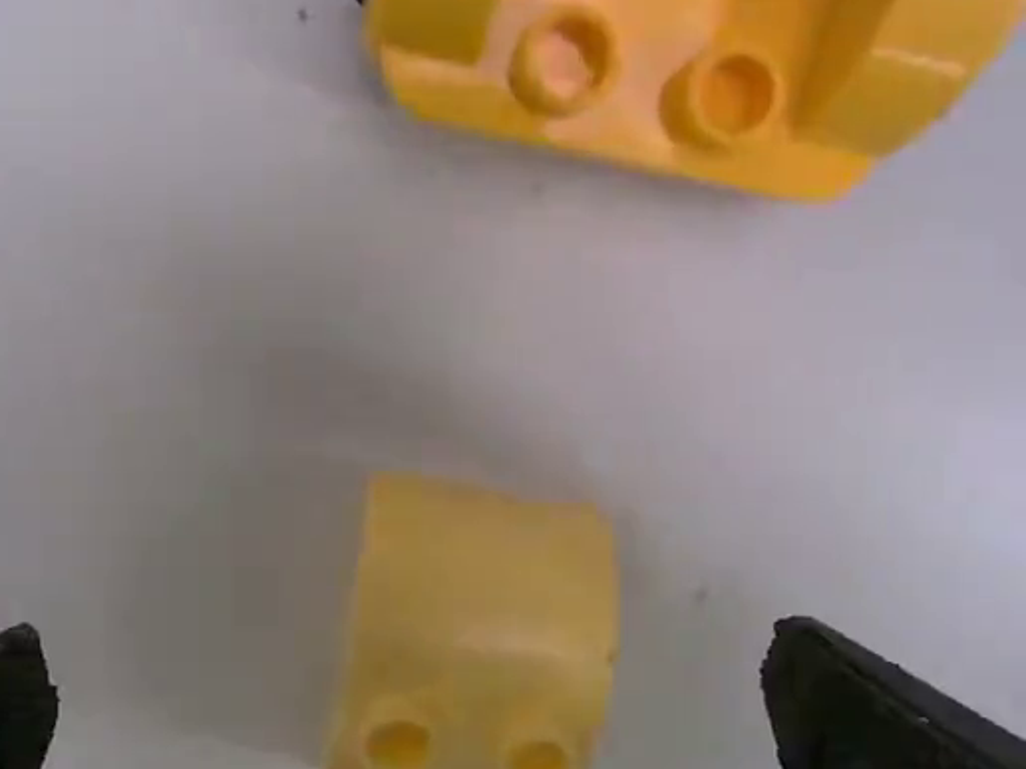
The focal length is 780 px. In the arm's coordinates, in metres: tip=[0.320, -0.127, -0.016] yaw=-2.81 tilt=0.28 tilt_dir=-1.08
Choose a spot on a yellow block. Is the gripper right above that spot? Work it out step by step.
Yellow block: at (482, 634)
Where the gripper would land: (410, 664)
Error right in the picture ~ 0.008 m
Error up in the picture ~ 0.009 m
Picture right, in the arm's axes = (cos(yaw), sin(yaw)) = (cos(-2.81), sin(-2.81)) = (-0.946, -0.326)
Picture up, in the arm's axes = (-sin(yaw), cos(yaw)) = (0.326, -0.946)
Move = error right * picture right + error up * picture up = 0.008 * (-0.946, -0.326) + 0.009 * (0.326, -0.946) = (-0.005, -0.011) m
Target = tip + move = (0.320, -0.127) + (-0.005, -0.011) = (0.315, -0.138) m
Length of the move = sqrt((-0.005)**2 + (-0.011)**2) = 0.012 m
Lined up (within 0.02 m)? 0.012 < 0.02, so yes
